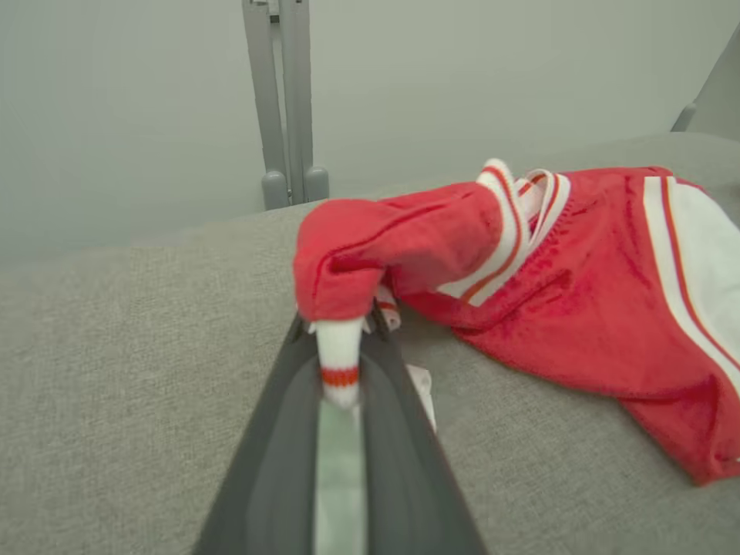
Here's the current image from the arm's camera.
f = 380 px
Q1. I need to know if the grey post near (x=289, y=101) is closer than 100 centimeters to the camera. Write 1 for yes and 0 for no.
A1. 1

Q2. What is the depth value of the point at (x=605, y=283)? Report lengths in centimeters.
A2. 20.9 centimeters

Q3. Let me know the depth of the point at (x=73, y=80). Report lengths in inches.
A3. 15.2 inches

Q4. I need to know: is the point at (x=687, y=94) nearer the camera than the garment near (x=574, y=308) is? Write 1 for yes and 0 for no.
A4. 0

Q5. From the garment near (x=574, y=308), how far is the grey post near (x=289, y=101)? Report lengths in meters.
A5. 0.464 meters

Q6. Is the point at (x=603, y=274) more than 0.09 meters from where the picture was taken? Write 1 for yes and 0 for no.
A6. 1

